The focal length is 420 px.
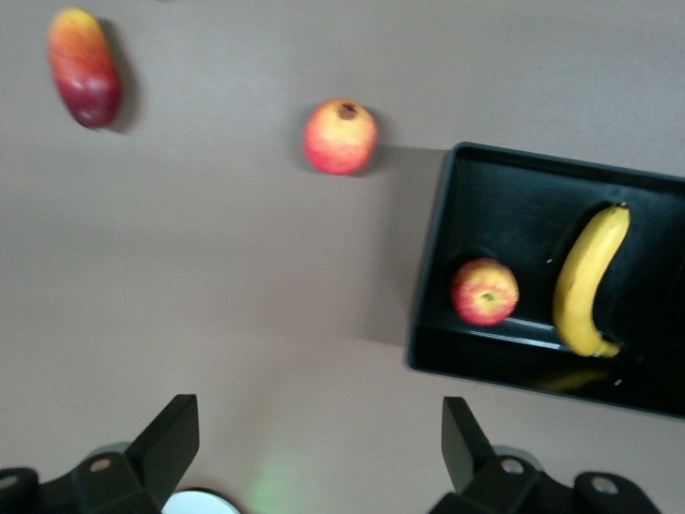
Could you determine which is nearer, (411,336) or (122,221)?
(411,336)

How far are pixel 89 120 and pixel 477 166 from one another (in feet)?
1.461

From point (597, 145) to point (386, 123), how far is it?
23.7 cm

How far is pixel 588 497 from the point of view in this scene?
0.303 ft

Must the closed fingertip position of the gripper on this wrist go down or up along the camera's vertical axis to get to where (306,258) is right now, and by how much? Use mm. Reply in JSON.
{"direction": "up", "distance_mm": 66}

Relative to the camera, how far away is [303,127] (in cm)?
48.5

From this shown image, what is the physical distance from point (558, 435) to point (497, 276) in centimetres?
28.8

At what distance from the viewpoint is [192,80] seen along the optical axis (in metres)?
0.482

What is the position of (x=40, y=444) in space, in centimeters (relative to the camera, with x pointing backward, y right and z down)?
(-67.0, -49.8, 29.8)

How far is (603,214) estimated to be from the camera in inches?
18.00

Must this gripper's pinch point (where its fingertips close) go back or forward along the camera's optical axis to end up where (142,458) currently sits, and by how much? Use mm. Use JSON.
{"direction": "back", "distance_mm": 50}

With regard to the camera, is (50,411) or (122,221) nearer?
(122,221)

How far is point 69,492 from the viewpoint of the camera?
0.099 metres

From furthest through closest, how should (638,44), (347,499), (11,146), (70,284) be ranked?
(347,499), (70,284), (11,146), (638,44)

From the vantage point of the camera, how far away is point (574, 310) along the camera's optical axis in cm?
47.4

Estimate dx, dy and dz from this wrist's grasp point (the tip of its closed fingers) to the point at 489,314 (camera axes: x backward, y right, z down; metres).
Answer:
(-0.296, 0.170, -0.004)

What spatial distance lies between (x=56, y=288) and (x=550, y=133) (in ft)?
2.220

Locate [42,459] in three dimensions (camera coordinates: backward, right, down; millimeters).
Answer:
(-679, -501, 327)

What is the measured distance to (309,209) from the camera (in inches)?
20.20

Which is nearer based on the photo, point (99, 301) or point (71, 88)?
point (71, 88)

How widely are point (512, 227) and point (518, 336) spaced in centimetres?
14.6

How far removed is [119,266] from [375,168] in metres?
0.370

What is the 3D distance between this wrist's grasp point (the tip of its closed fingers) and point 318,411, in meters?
0.461

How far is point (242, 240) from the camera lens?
1.750 ft

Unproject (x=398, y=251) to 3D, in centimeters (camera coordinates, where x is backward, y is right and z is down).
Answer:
(-51.8, 6.6, -1.3)

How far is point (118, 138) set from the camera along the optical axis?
0.512 m

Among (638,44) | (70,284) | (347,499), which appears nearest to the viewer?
(638,44)
